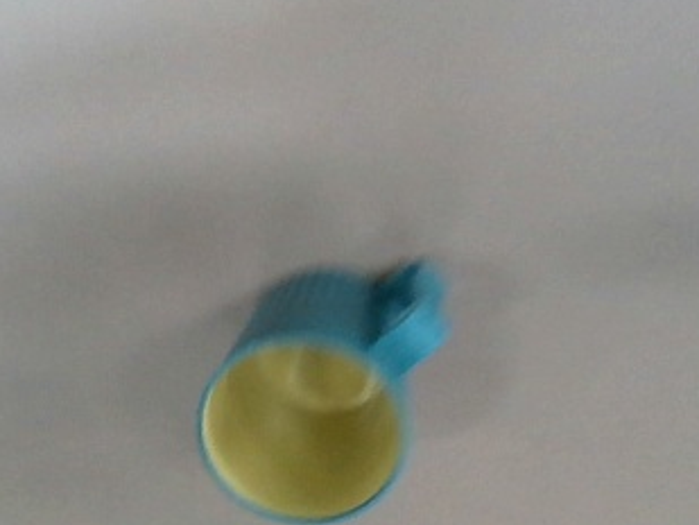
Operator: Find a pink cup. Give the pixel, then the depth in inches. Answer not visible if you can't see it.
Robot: not visible
Operator: For this image, determine the depth of the small teal ribbed cup located at x=315, y=412. (in inches)
Answer not visible if you can't see it.
Robot: 15.9
Operator: Between the spot at pixel x=202, y=238 and the spot at pixel x=548, y=458, how far is it in inches?
Robot: 7.8
Operator: Estimate the distance that separates the spot at pixel x=200, y=55 and the spot at pixel x=213, y=340. (in inches)
Robot: 5.4
